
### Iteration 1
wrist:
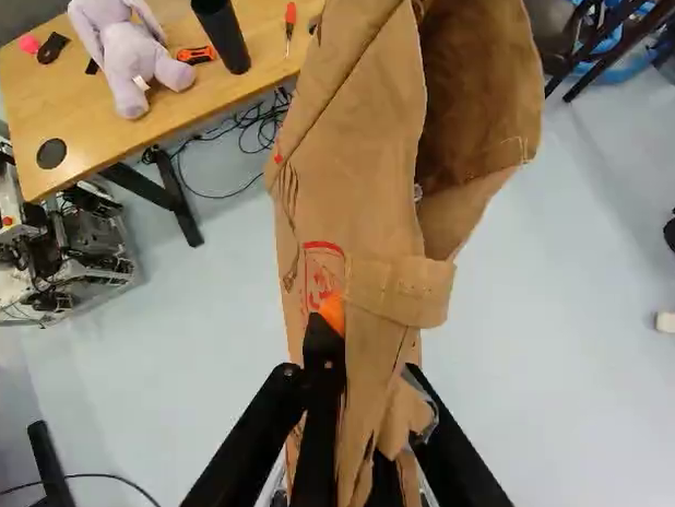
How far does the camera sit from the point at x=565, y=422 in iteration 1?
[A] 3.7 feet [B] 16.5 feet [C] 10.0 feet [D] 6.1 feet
A
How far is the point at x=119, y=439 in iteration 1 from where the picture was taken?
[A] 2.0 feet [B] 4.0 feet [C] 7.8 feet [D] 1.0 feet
B

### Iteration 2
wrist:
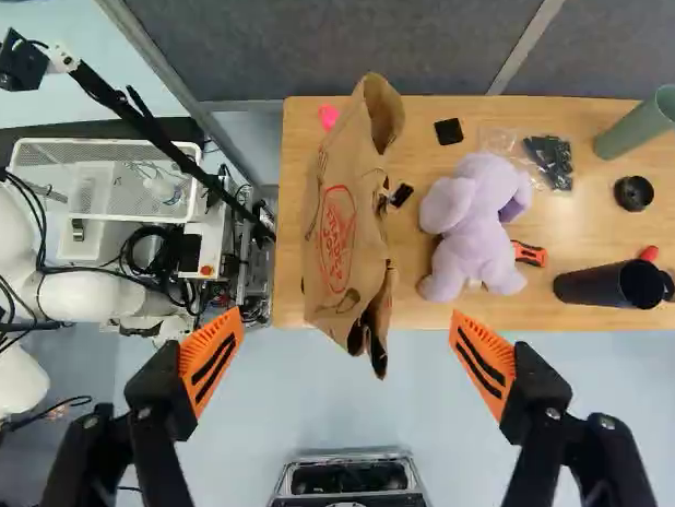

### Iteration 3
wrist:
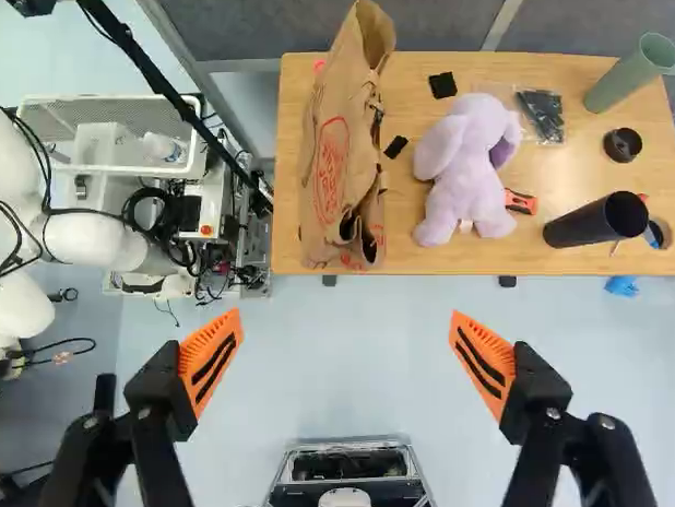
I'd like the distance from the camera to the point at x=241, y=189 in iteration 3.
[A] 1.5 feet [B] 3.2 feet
B
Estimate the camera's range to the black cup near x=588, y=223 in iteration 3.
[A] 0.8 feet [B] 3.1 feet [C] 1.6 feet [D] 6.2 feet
C
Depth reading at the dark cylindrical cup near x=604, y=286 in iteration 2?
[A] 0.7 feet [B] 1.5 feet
B
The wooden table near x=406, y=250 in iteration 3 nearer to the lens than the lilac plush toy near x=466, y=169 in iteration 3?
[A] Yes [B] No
B
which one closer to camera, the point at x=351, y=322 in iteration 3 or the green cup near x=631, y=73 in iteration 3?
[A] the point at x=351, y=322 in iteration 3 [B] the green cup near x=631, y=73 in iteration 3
B
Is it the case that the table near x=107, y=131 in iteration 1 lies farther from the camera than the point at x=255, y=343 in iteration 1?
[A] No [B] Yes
A
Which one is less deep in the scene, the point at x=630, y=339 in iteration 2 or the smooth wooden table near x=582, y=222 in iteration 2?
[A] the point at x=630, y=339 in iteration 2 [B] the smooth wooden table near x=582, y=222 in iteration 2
B
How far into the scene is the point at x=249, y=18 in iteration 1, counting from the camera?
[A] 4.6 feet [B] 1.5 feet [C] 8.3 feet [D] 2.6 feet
D
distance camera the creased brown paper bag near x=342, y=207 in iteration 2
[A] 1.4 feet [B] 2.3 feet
A
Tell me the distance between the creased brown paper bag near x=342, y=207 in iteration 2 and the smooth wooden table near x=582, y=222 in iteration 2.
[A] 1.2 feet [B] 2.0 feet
B
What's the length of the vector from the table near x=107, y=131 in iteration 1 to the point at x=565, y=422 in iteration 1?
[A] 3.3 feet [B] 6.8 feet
B
